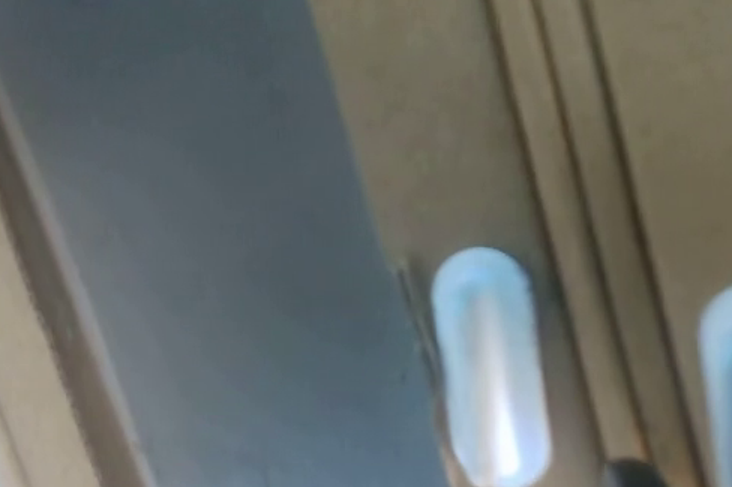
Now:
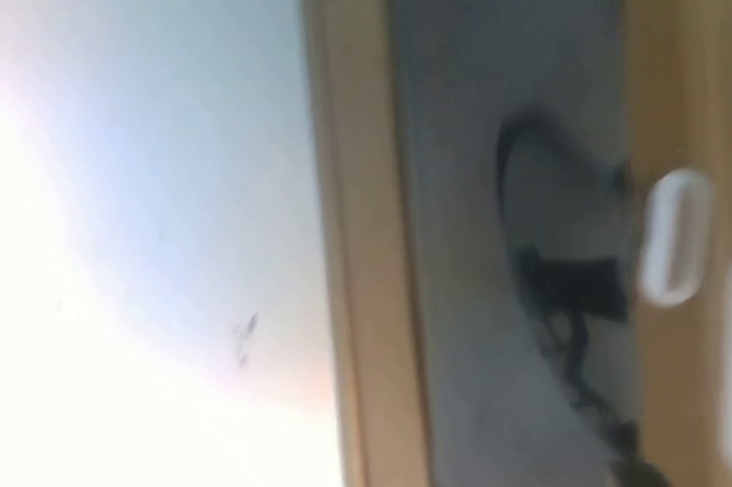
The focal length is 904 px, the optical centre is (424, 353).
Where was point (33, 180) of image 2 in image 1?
out of view
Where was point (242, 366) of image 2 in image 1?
out of view
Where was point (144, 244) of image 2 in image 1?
out of view
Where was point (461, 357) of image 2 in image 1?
out of view
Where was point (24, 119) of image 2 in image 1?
out of view
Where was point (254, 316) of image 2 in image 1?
out of view
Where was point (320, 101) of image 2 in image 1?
out of view
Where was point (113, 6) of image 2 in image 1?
out of view
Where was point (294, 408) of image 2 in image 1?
out of view
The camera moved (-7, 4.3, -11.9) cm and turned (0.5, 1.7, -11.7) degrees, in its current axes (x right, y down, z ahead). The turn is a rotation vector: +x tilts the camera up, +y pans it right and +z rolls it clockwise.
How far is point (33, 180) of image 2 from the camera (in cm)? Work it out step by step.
Match in image 1: out of view, so can't triangulate
Depth by eye ~ 21.0 cm
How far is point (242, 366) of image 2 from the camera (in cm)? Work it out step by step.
Match in image 1: out of view, so can't triangulate
Depth by eye ~ 27.7 cm
